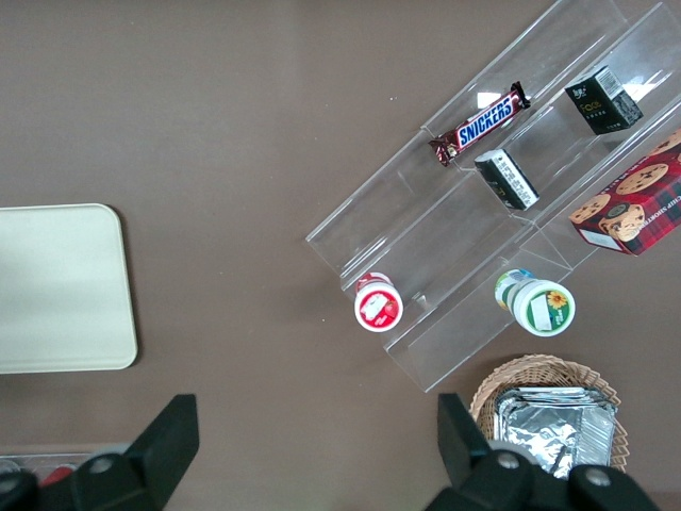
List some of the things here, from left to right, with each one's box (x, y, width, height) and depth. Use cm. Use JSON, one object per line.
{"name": "clear plastic tiered shelf", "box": [306, 0, 375, 391], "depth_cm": 62.6}
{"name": "clear plastic container", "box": [306, 0, 323, 276], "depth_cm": 61.4}
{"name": "clear plastic container", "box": [384, 96, 297, 295], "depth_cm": 56.9}
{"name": "chocolate bar", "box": [429, 82, 101, 84], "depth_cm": 51.7}
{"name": "wicker basket", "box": [470, 355, 159, 117], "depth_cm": 63.8}
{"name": "chocolate bar", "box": [475, 149, 63, 62], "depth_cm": 43.7}
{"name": "white green plastic container", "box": [495, 269, 81, 67], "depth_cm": 37.6}

